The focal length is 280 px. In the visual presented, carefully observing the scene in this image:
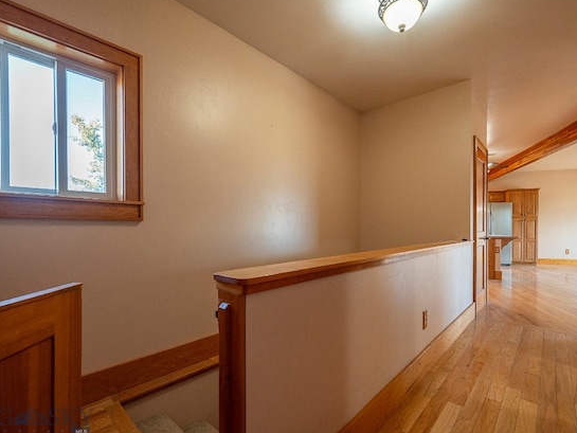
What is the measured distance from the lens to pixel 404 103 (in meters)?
3.29

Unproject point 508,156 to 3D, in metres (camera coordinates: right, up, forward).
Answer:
(4.64, 1.27, 5.59)

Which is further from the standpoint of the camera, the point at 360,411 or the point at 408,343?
the point at 408,343

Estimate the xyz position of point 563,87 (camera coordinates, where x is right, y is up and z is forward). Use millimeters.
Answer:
(2926, 1372, 2797)

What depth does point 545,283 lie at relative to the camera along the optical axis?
4.82 m

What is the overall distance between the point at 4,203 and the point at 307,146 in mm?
2329

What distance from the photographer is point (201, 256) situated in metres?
2.04

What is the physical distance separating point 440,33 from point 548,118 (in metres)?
2.83

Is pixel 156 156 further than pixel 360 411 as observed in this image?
Yes

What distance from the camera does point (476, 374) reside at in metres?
1.83

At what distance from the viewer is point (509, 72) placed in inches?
101

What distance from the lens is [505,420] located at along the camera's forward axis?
1373 millimetres

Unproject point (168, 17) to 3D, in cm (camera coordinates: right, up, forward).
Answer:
(-78, 131, 190)

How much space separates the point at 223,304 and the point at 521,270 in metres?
7.96

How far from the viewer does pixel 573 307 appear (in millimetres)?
3339

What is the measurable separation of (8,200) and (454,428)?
2404 millimetres

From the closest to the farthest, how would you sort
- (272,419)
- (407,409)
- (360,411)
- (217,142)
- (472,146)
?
(272,419) → (360,411) → (407,409) → (217,142) → (472,146)

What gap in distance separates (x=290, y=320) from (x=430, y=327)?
153 centimetres

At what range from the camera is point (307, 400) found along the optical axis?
101 centimetres

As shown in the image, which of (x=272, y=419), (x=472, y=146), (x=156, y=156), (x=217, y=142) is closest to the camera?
(x=272, y=419)

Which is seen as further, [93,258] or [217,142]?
[217,142]

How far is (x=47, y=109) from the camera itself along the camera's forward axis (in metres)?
1.54

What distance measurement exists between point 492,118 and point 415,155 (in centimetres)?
154
